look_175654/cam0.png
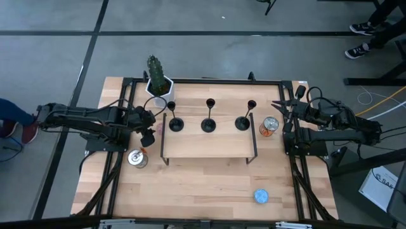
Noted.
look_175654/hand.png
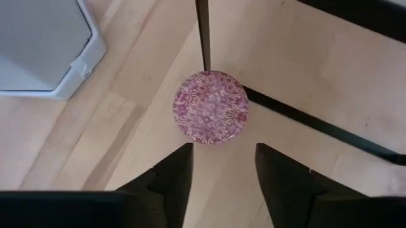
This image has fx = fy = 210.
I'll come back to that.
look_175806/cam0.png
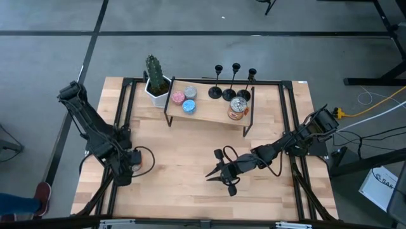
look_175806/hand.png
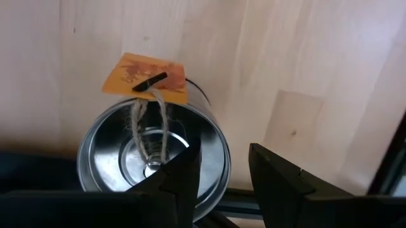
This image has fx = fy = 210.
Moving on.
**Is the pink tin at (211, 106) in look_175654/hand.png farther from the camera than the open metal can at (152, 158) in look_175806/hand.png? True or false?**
True.

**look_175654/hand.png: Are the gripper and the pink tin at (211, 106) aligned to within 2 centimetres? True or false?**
True.

